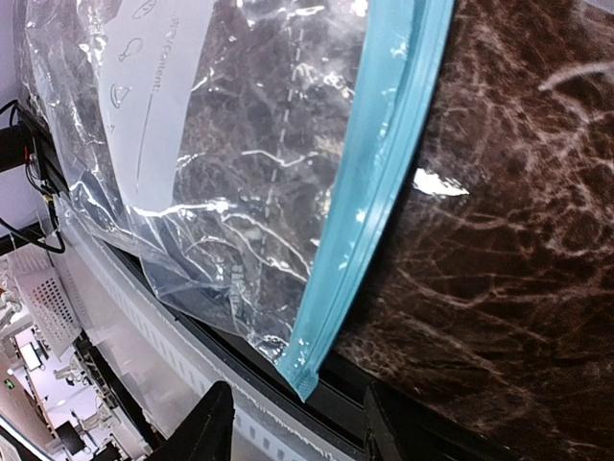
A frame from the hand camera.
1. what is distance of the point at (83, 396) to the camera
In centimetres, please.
approx. 293.1 cm
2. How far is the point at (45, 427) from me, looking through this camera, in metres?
approx. 2.426 m
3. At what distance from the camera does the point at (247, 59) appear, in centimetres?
approx. 7.7 cm
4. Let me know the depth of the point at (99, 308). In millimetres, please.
approx. 346 mm
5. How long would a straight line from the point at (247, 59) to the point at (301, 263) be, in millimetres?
approx. 58 mm
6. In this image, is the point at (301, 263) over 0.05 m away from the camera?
yes
